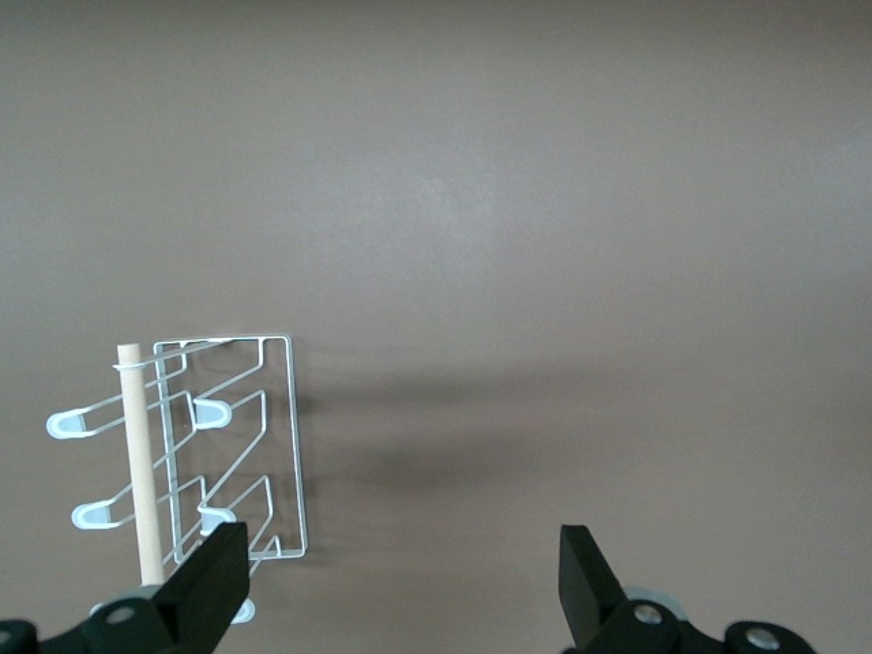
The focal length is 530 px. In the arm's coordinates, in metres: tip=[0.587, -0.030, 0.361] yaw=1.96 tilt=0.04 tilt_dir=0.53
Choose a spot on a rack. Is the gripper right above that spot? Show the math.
Rack: pixel (274, 438)
Spot straight below the gripper: (427, 350)
Error right in the image ≈ -0.155 m
Error up in the image ≈ -0.085 m
Image right, in the arm's axes = (cos(yaw), sin(yaw)) = (cos(1.96), sin(1.96)) = (-0.379, 0.925)
Image up, in the arm's axes = (-sin(yaw), cos(yaw)) = (-0.925, -0.379)
Move = error right · image right + error up · image up = -0.155 · (-0.379, 0.925) + (-0.085) · (-0.925, -0.379) = (0.137, -0.111) m
Goal = tip + move = (0.587, -0.030) + (0.137, -0.111) = (0.724, -0.141) m
Length of the move = √(0.137² + (-0.111)²) = 0.176 m
Lined up (within 0.02 m)? 0.176 ≥ 0.02, so no
